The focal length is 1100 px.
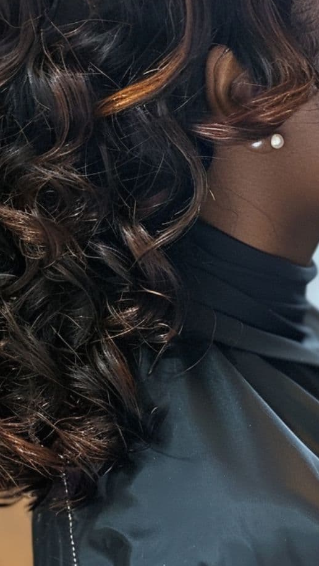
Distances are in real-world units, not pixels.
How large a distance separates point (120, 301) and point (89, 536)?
0.14 m

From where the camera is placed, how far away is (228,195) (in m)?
0.69

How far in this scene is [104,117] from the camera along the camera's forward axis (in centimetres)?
63

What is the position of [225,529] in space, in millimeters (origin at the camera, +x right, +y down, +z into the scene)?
(36, 132, 608)

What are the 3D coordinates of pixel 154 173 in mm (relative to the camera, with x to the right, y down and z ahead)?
(-3, -64, 644)

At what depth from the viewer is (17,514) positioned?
2339 millimetres

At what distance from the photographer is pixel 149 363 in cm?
68

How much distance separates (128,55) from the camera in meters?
0.62

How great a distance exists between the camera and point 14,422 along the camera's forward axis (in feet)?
2.21

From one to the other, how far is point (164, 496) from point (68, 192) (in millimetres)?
181

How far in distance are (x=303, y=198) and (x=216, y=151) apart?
7 cm

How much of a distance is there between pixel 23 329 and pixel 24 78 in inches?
5.9

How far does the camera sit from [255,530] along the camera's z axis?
0.61m

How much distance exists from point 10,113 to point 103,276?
0.11 meters

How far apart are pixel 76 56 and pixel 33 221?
99mm

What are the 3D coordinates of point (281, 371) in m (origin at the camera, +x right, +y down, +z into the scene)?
(0.08, 0.06, 0.73)

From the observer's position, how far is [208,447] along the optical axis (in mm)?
639

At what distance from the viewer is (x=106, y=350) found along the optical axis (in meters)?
0.65
